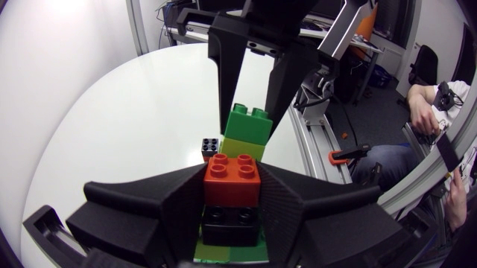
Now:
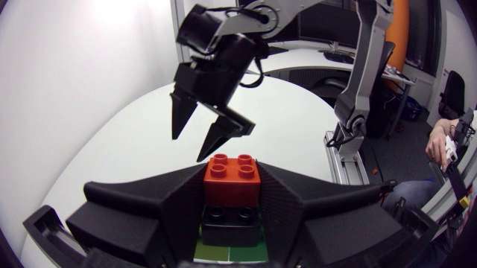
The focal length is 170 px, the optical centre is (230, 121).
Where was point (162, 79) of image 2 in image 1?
[120, 60]
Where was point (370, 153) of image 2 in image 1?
[338, 118]
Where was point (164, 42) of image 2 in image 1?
[119, 24]
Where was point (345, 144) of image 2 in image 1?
[310, 107]
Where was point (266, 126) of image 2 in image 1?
hidden
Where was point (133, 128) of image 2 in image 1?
[92, 115]
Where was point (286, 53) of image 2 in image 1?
hidden
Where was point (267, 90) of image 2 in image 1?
hidden
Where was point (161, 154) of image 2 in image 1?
[119, 137]
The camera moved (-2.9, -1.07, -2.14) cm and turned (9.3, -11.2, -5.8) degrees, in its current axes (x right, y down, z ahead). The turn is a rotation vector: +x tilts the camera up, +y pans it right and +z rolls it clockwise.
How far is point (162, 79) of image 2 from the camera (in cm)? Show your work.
Same point in image 1: (120, 60)
Lens distortion: too large to triangulate
Depth: about 107.9 cm
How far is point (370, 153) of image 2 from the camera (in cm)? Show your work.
Same point in image 1: (338, 118)
Lens distortion: too large to triangulate
Depth: about 117.0 cm
